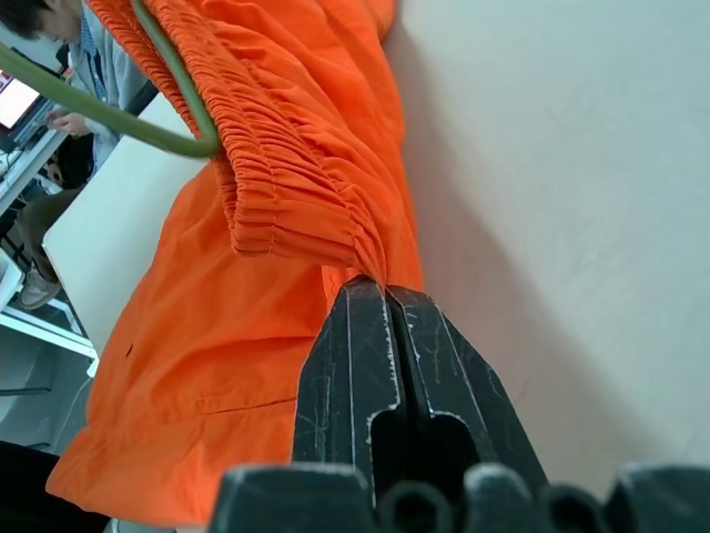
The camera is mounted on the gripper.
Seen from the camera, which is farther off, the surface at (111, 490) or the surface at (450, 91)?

The surface at (450, 91)

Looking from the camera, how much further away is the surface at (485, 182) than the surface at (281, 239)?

9.9 cm

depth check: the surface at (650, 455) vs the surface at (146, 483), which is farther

The surface at (146, 483)

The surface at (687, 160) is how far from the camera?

14.5 cm

